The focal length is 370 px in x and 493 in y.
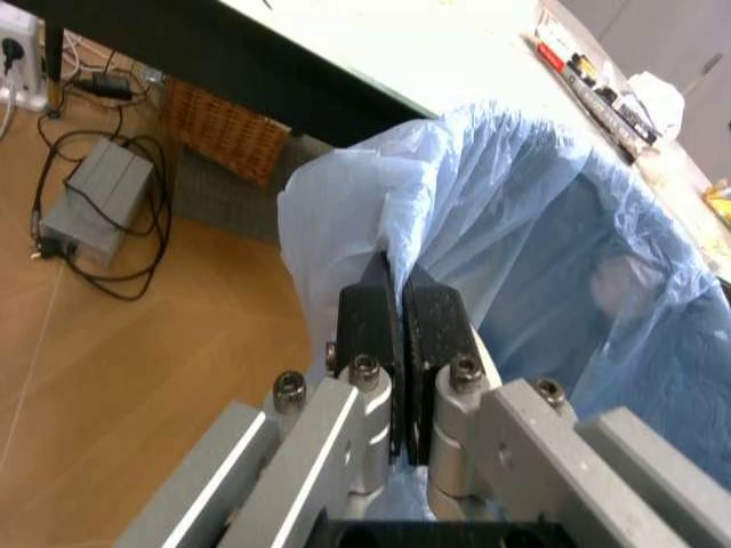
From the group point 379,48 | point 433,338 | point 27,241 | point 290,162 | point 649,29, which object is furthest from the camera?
point 649,29

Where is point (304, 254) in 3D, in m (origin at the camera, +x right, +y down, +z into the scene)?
(-0.023, -0.006, 0.152)

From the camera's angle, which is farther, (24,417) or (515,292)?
(24,417)

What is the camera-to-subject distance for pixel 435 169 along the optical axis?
141mm

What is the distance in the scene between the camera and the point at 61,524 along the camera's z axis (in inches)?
24.34

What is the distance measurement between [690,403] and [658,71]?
4.940 feet

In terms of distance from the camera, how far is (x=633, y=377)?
0.212 meters

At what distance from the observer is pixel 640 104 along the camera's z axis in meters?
0.530

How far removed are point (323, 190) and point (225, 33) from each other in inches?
3.11

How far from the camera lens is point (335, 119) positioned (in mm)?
206

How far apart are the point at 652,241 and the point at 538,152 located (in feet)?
0.248

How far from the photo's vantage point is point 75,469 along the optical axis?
0.658 meters

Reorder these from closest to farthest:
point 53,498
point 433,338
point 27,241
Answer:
point 433,338 < point 53,498 < point 27,241

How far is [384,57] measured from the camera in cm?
21.4

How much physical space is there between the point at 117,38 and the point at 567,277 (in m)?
0.257

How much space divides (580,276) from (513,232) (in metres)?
0.049

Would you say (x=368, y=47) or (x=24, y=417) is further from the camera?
(x=24, y=417)

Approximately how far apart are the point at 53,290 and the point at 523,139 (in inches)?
36.72

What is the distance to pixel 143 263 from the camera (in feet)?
2.916

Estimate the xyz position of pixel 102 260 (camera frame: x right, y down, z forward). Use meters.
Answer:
(-0.585, -0.023, 0.832)

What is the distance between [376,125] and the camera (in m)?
0.211

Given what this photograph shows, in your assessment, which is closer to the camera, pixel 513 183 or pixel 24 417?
pixel 513 183

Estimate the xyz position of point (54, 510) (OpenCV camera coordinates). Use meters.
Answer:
(-0.517, 0.300, 0.621)
